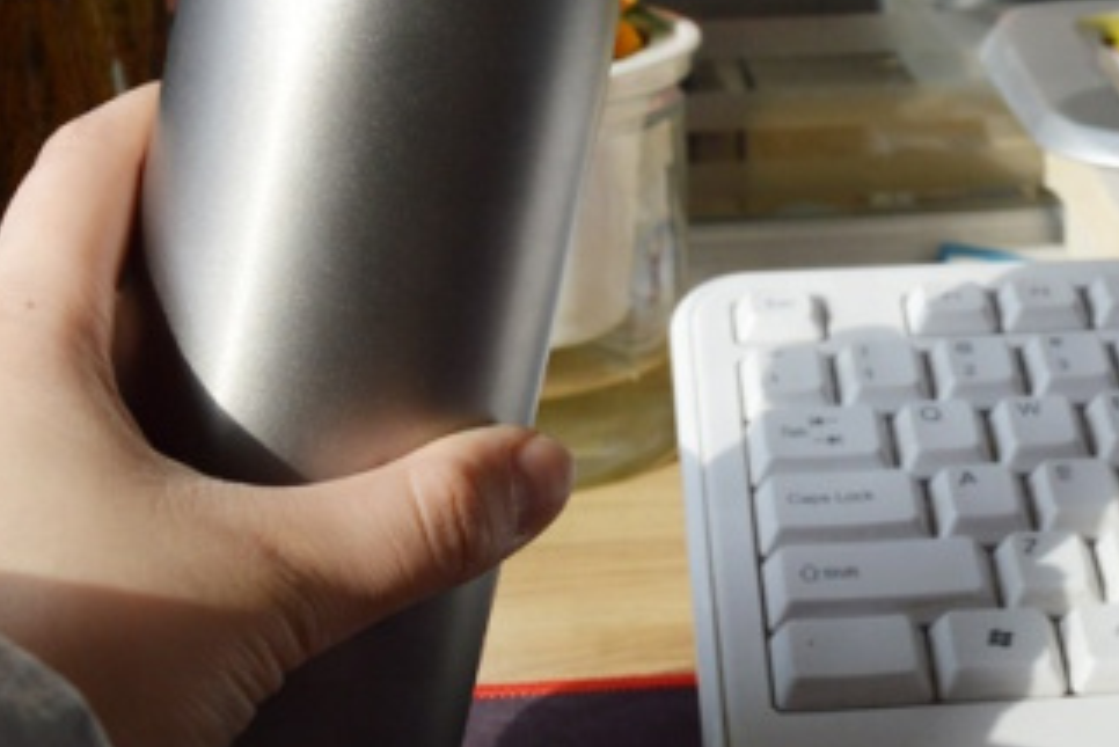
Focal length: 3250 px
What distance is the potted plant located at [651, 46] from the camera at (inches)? 29.2 in
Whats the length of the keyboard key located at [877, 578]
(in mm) 39 mm
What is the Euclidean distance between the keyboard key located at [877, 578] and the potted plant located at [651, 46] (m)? 0.196 m
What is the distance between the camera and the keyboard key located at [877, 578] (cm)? 57.5 cm
